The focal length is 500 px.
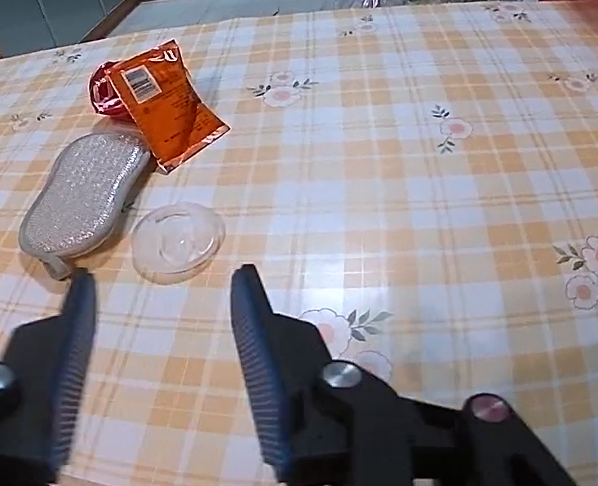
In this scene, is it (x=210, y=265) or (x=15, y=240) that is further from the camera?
(x=15, y=240)

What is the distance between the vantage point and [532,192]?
14.46 inches

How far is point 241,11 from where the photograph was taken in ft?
6.16

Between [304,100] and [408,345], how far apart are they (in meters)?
0.28

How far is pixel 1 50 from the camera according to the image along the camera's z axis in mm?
1272

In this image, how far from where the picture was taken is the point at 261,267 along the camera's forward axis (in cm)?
34.9

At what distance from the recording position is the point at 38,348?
84mm

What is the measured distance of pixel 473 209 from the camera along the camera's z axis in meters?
0.36

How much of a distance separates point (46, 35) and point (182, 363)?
5.349 feet

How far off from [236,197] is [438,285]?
17.5 cm

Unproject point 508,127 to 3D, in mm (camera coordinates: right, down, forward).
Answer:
(195, -94, 422)

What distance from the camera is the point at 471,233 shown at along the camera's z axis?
1.146 feet

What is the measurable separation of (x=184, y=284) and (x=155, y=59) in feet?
0.78

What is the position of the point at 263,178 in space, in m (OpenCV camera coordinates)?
(-0.029, -0.053, 0.412)

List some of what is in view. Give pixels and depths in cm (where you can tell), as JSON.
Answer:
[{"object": "red foil wrapper", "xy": [104, 94], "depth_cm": 47.0}, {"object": "clear round lid", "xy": [179, 245]}, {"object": "orange packet", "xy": [170, 114], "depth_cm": 44.0}]

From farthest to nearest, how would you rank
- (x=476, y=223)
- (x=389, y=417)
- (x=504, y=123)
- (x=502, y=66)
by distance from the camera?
(x=502, y=66) → (x=504, y=123) → (x=476, y=223) → (x=389, y=417)

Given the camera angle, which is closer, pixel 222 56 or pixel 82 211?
pixel 82 211

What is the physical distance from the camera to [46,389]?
2.96 inches
